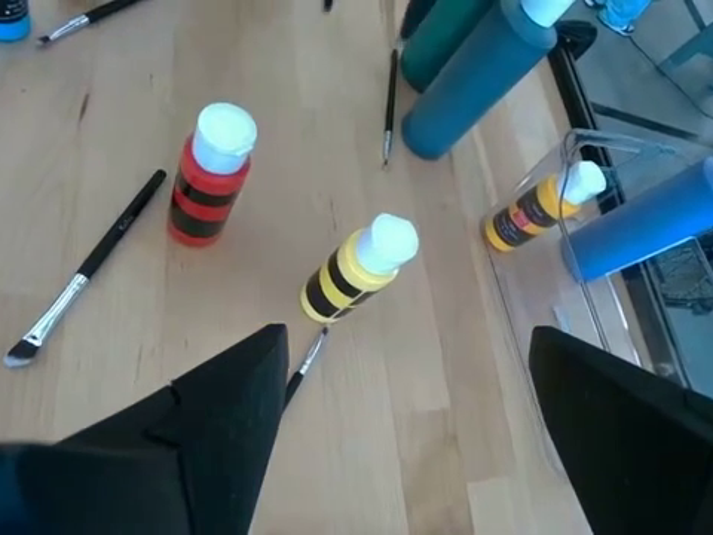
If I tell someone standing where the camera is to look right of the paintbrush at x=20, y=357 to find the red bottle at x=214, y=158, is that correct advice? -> Yes.
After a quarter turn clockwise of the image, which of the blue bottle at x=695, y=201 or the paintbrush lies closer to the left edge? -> The paintbrush.
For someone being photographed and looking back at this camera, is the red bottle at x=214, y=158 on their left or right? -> Right.
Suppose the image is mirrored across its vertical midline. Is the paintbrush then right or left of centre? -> Right.
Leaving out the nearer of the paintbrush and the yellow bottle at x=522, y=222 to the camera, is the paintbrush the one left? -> No.
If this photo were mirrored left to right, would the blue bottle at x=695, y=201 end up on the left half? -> Yes.
